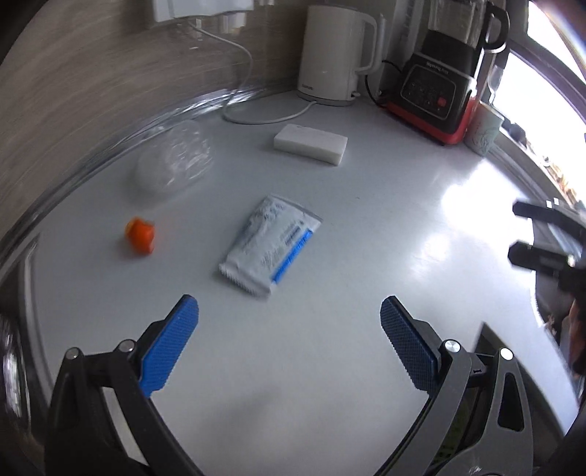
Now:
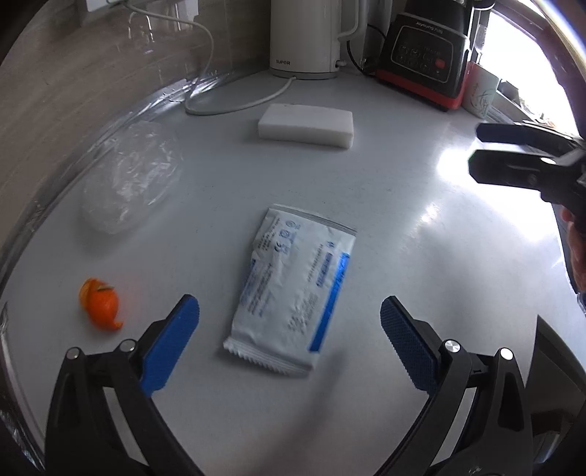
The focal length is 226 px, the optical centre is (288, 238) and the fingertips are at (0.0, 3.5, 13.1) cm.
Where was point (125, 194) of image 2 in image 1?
[173, 169]
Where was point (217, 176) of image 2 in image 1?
[238, 170]
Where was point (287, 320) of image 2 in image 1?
[261, 259]
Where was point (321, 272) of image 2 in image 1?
[290, 236]
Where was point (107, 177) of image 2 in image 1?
[160, 154]
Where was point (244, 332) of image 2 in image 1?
[234, 261]
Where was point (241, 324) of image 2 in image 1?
[233, 256]
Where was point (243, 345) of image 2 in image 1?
[231, 268]
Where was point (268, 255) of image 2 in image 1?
[259, 221]
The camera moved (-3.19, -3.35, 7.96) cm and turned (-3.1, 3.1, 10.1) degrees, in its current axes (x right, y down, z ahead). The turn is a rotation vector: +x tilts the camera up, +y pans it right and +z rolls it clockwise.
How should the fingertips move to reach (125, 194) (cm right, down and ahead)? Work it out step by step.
Match in image 1: (173, 169)
Lens distortion: too large to triangulate
Depth ≈ 14.8 cm
Right of the camera ≈ -13.5 cm
Down from the camera ≈ -3.6 cm
Offset = (right, down, depth) - fingertips = (-13.5, -3.6, 14.8) - (0.0, 3.5, 13.1) = (-13.5, -7.1, 1.7) cm
Between the fingers? no
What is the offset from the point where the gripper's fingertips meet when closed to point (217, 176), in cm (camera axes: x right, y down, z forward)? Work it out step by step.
Match in image 1: (238, 170)
Lens distortion: small
Without the rotation = (238, 170) rotated by (3.1, -3.1, -10.1) degrees = (211, 167)
Shift in y = 167 - 176 = -9 px, too small to triangulate
Depth ≈ 19.8 cm
Right of the camera ≈ -6.7 cm
Down from the camera ≈ -5.8 cm
Offset = (right, down, depth) - fingertips = (-6.7, -5.8, 19.8) - (0.0, 3.5, 13.1) = (-6.7, -9.3, 6.7) cm
Between the fingers? no
